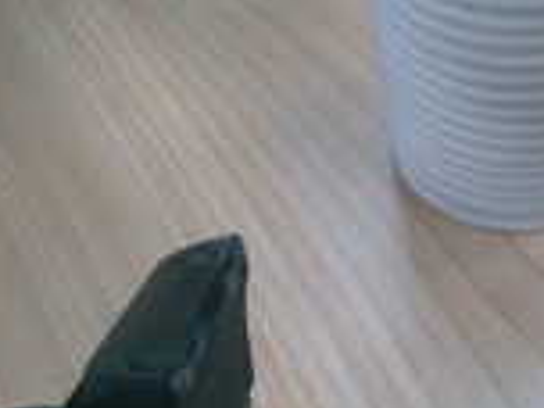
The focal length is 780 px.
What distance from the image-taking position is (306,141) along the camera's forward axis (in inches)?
9.39

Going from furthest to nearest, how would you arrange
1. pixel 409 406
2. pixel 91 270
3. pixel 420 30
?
pixel 91 270 → pixel 409 406 → pixel 420 30

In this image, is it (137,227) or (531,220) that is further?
(137,227)

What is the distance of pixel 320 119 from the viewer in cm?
24.2

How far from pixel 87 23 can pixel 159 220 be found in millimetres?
92

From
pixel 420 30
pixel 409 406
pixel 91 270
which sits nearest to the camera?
pixel 420 30

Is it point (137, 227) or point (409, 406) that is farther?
point (137, 227)

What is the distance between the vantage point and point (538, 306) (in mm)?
193

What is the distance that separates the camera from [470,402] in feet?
0.603

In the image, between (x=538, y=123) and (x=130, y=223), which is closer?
(x=538, y=123)

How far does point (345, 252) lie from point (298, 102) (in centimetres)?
5.7

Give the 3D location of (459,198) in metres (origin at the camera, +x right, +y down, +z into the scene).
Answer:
(0.050, -0.001, 0.201)

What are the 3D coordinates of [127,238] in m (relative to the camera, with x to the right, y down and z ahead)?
(-0.041, 0.010, 0.235)

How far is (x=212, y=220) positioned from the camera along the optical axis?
231 millimetres

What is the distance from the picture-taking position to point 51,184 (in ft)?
0.829

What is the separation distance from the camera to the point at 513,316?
19.3cm

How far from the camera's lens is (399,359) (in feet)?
0.637

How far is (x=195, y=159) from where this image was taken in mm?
245

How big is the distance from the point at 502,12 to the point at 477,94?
0.024 m

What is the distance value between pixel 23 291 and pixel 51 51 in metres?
0.094

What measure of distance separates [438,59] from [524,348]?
77 mm

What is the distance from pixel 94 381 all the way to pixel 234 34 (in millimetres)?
212

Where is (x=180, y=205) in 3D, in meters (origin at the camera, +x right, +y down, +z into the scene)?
(-0.026, 0.001, 0.237)
